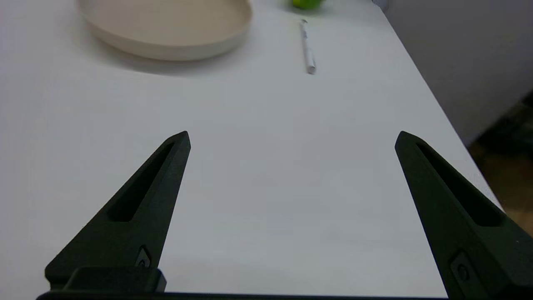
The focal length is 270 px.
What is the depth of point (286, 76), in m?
0.333
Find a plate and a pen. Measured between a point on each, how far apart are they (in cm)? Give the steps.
Plate: pixel (166, 31), depth ≈ 34.3 cm
Pen: pixel (307, 47), depth ≈ 38.2 cm
Gap across the image ≈ 18.7 cm
Depth gap = 38.2 - 34.3 = 3.9 cm
Straight-line distance = √(gap across the image² + depth gap²) = √(18.7² + 3.9²) = 19.1 cm
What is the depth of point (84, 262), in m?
0.066
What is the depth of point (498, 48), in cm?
55.6
